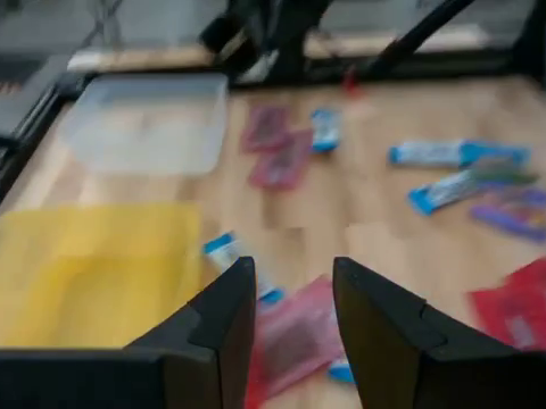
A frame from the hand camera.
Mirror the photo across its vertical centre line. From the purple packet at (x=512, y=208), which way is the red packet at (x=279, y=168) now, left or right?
right

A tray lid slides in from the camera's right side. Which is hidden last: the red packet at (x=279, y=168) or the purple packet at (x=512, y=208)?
the red packet

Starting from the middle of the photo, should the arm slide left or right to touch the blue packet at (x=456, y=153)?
right

